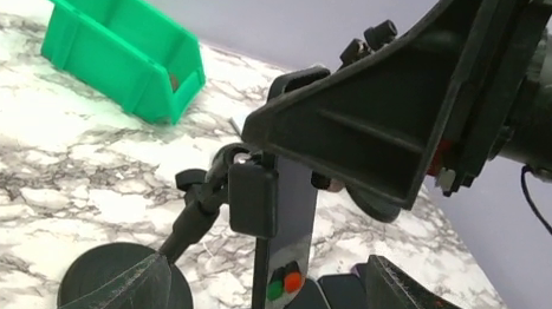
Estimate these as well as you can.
From the camera's view, which way would the dark phone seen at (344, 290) have to be slid to move it toward the gripper, right or left?
left
Were the dark phone dragged directly away from the gripper, would it drift left or right in this view?
right
Which side of the photo is the green bin seen at (108, 37) on, left or right?
left
